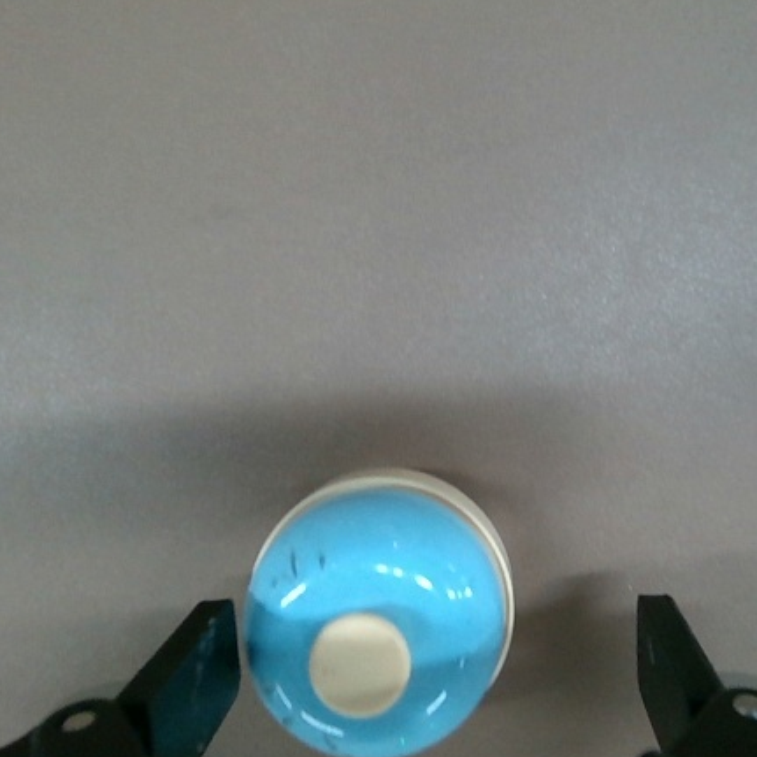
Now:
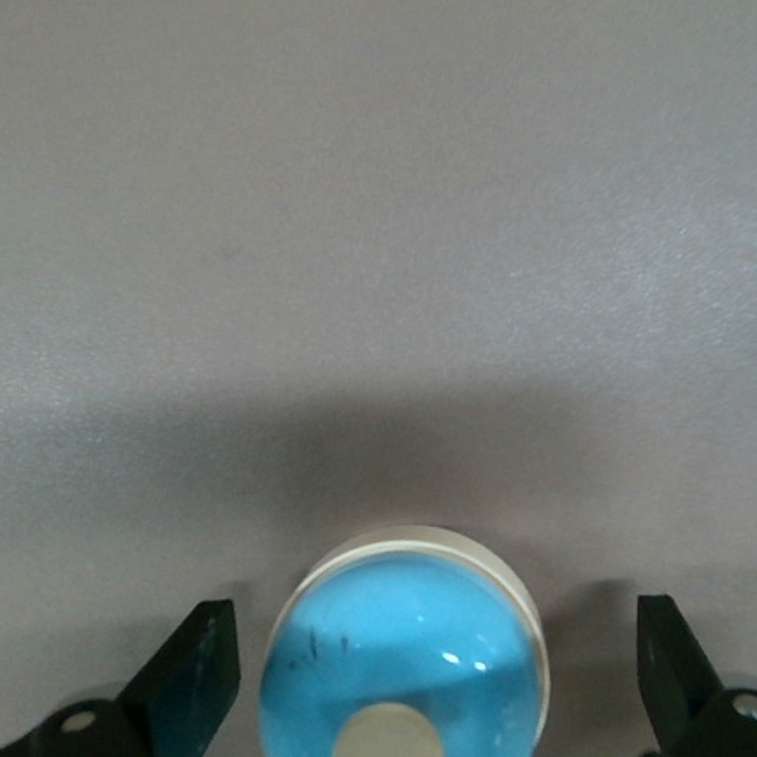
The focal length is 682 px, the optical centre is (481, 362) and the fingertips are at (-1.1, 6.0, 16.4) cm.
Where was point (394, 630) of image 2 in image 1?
[369, 552]
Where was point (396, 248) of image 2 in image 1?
[378, 209]
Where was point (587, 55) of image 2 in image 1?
[557, 33]
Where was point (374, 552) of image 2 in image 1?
[353, 487]
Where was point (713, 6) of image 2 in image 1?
out of view
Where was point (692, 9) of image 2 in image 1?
out of view
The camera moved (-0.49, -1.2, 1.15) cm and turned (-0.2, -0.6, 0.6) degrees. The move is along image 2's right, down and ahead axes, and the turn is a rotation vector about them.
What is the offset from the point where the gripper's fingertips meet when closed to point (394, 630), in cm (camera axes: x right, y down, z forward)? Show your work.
In image 1: (369, 552)
Lens distortion: small
Corrected for the turn = (369, 552) rotated by (0.2, 0.6, -0.6) degrees = (378, 550)
Shift in y = 550 − 630 = -80 px
Pixels from centre = 550 − 362 = 188 px
Depth = (focal length × move down − pixels from centre × move ahead) / shift = (682 × (-1.2) − 188 × 1.15) / (-80) = (-818.4 − 216.2) / (-80) = -1034.6 / (-80) = 12.9 cm
Right of the camera = (x − centre x) × depth / focal length = (394 − 481) × 12.9 / 682 = -1.6 cm
Down from the camera = (y − centre y) × depth / focal length = (630 − 362) × 12.9 / 682 = 5.1 cm
Offset = (right, down, depth) − fingertips = (-1.6, 5.1, 12.9) − (-1.1, 6.0, 16.4) = (-0.5, -0.9, -3.5) cm
Between the fingers? maybe
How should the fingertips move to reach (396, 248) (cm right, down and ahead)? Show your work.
In image 1: (378, 209)
Lens distortion: small
Corrected for the turn = (378, 209) rotated by (0.2, 0.6, -0.6) degrees = (384, 208)
Shift in y = 208 − 248 = -40 px
Pixels from centre = 208 − 362 = -154 px
Depth = (focal length × move down − pixels from centre × move ahead) / shift = (682 × (-1.2) − (-154) × 1.15) / (-40) = (-818.4 − (-177.1)) / (-40) = -641.3 / (-40) = 16.0 cm
Right of the camera = (x − centre x) × depth / focal length = (396 − 481) × 16.0 / 682 = -2.0 cm
Down from the camera = (y − centre y) × depth / focal length = (248 − 362) × 16.0 / 682 = -2.7 cm
Offset = (right, down, depth) − fingertips = (-2.0, -2.7, 16.0) − (-1.1, 6.0, 16.4) = (-0.9, -8.7, -0.4) cm
Between the fingers? no
